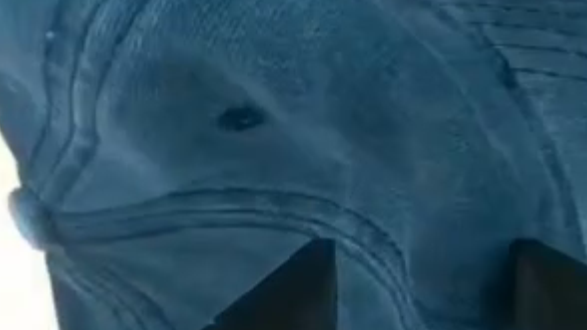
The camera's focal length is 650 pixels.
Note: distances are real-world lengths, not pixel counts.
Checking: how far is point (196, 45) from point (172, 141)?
About 19 millimetres
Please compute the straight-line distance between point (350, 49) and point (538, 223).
About 45 millimetres
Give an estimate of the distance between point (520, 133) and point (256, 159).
About 47 millimetres
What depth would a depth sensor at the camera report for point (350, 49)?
About 111 millimetres
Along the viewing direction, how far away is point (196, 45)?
About 116 millimetres
